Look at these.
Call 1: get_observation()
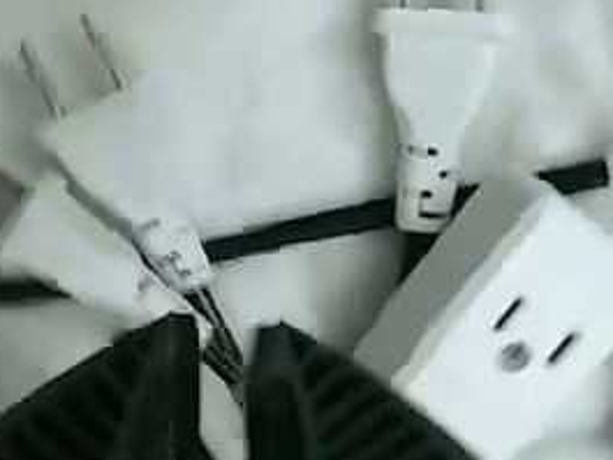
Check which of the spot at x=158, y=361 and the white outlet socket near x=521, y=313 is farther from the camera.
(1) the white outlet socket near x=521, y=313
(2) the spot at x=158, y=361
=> 1
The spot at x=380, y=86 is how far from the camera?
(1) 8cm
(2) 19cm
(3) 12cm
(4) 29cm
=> 2
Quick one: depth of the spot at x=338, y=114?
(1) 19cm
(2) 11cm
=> 1
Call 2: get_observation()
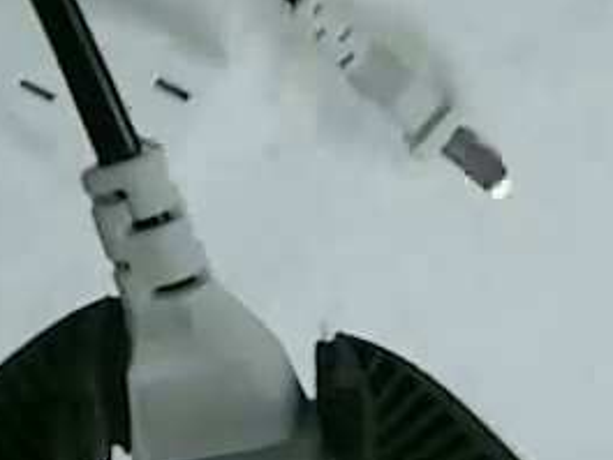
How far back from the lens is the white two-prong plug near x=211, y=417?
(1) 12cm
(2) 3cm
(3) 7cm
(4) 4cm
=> 1
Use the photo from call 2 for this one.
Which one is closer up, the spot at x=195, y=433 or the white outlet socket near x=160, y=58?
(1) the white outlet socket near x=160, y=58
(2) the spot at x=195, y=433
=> 2
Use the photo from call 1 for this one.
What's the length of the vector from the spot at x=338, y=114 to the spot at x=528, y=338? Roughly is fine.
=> 5cm
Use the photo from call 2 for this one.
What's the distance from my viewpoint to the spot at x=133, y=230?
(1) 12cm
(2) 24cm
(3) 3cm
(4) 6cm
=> 1
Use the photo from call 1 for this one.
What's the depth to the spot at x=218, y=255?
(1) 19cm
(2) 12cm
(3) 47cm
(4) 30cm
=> 1
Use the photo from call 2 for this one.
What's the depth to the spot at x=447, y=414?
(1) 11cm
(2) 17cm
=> 1
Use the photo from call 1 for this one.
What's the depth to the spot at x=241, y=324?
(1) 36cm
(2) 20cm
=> 2
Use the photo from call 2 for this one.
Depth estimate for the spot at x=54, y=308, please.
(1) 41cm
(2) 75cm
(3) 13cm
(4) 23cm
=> 4
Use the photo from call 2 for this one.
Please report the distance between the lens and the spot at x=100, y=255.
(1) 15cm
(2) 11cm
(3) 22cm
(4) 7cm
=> 3
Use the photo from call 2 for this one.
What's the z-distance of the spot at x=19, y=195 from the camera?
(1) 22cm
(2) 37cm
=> 1
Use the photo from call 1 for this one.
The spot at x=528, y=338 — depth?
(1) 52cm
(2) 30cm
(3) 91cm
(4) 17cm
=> 4
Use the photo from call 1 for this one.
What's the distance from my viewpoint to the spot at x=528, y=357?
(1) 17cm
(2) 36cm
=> 1
